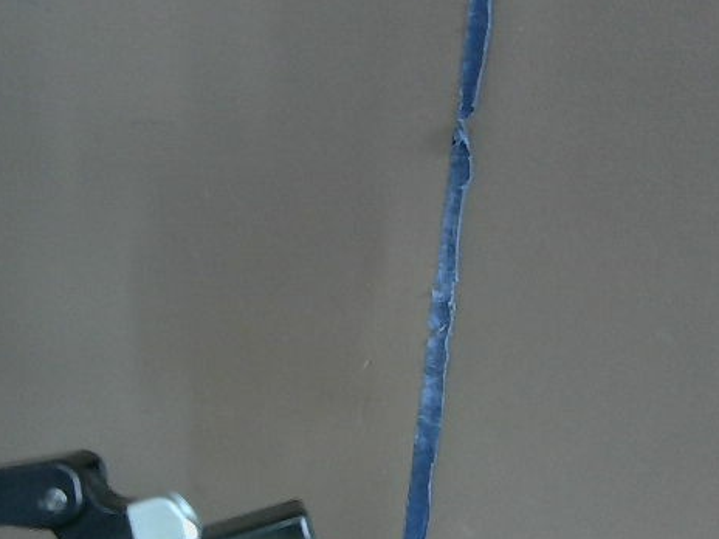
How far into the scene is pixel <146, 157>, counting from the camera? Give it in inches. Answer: about 12.5in
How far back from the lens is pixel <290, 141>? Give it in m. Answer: about 0.294m
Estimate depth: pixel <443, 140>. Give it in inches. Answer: about 10.7in
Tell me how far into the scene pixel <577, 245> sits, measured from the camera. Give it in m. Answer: about 0.261m
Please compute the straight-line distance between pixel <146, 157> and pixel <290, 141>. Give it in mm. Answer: about 72mm
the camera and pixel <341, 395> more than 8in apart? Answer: yes
